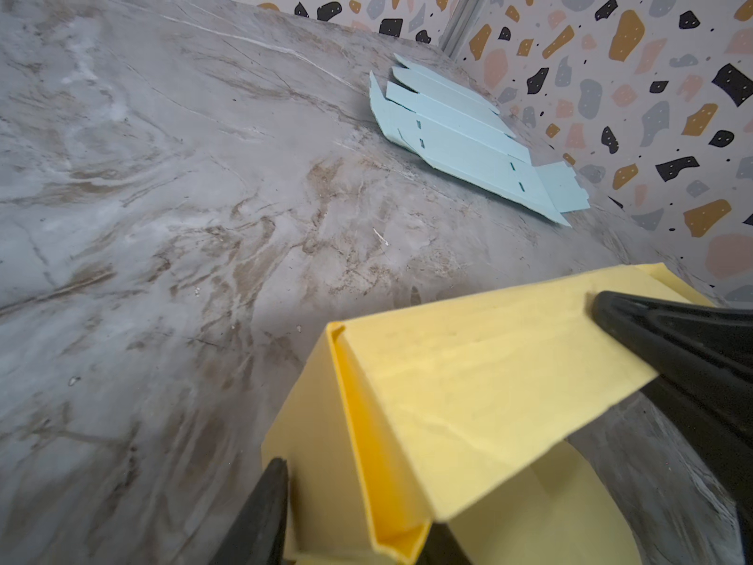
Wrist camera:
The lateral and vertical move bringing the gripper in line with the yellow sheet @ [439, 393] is 23 mm right and 38 mm up.
